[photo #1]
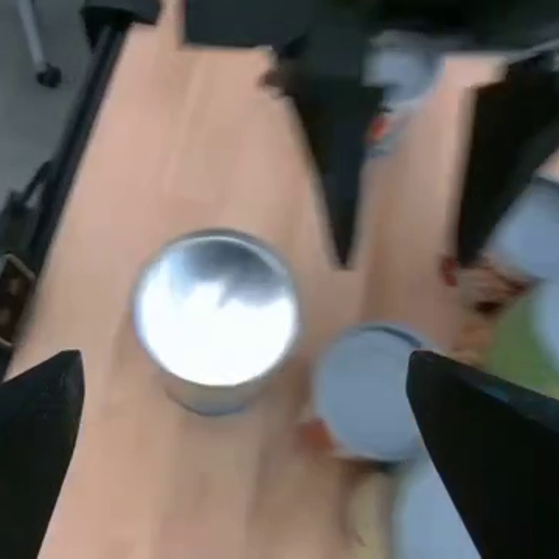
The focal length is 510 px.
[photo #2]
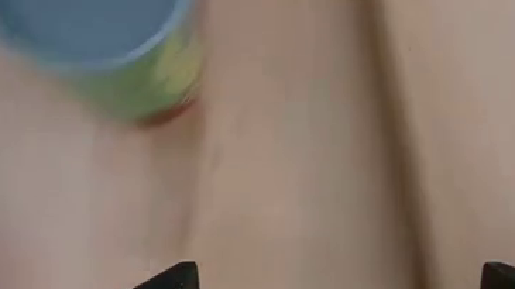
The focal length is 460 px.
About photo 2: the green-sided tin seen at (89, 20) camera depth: 13.6 cm
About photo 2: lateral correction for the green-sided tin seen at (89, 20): Left by 7.5 cm
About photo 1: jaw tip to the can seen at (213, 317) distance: 8.2 cm
